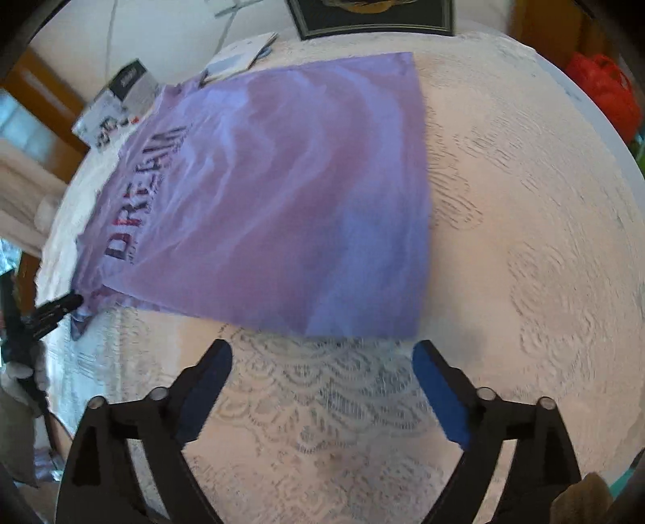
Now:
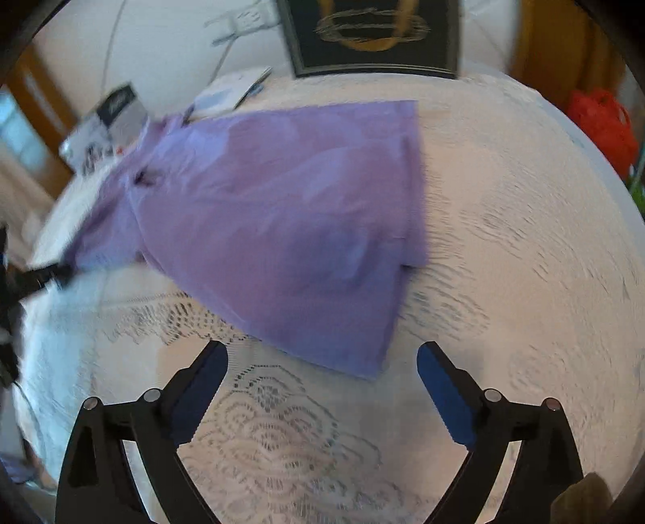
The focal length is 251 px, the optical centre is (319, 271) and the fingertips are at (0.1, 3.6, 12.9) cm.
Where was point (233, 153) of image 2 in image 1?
[252, 103]
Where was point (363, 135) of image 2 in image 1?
[367, 82]
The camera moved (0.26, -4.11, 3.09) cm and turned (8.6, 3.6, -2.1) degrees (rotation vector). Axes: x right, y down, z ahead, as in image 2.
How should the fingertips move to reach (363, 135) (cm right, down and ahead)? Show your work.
In image 1: (367, 82)
Lens distortion: too large to triangulate
Depth ≈ 22.7 cm
Right of the camera ≈ 4.6 cm
Down from the camera ≈ -14.0 cm
Offset = (right, down, depth) - fingertips = (4.6, -14.0, 22.7) - (0.1, 3.6, 12.9) = (4.5, -17.6, 9.8) cm
Between the fingers? no
